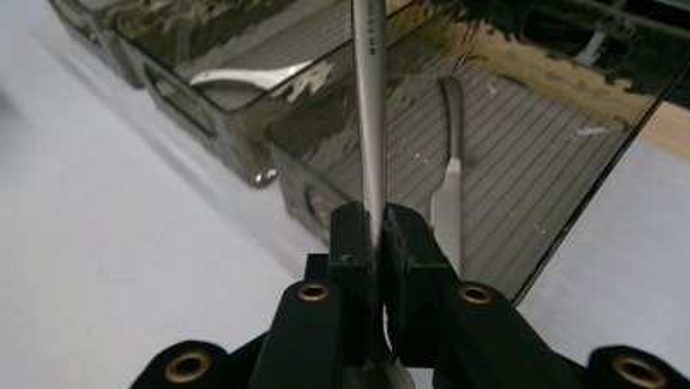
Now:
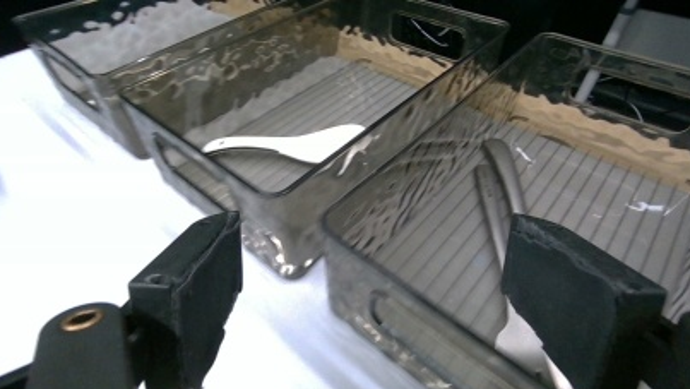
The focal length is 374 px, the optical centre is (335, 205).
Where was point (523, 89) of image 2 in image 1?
[481, 29]
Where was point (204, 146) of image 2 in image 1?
[192, 78]
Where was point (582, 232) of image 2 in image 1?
[510, 156]
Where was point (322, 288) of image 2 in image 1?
[279, 192]
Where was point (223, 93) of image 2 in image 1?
[208, 30]
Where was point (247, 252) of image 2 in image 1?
[224, 166]
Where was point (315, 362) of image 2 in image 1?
[271, 248]
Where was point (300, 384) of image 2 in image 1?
[258, 263]
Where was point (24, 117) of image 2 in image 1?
[35, 50]
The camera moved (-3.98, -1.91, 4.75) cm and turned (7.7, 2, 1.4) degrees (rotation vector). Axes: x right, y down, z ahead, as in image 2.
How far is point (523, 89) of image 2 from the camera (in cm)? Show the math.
Same point in image 1: (481, 29)
Lens distortion: small
Without the rotation = (481, 29) rotated by (-7.7, -2, -1.4) degrees = (456, 86)
Parallax in x = 456 - 523 = -67 px
Pixels from centre = 456 - 335 = 121 px
Depth = (focal length × move right - pixels from centre × move ahead) / parallax = (374 × (-3.98) - 121 × 4.75) / (-67) = (-1488.52 - 574.75) / (-67) = -2063.27 / (-67) = 30.8 cm
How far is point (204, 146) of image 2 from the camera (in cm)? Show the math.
Same point in image 1: (192, 78)
Lens distortion: small
Without the rotation = (192, 78) rotated by (-7.7, -2, -1.4) degrees = (180, 134)
Parallax in x = 180 - 204 = -24 px
Pixels from centre = 180 - 335 = -155 px
Depth = (focal length × move right - pixels from centre × move ahead) / parallax = (374 × (-3.98) - (-155) × 4.75) / (-24) = (-1488.52 - (-736.25)) / (-24) = -752.27 / (-24) = 31.3 cm
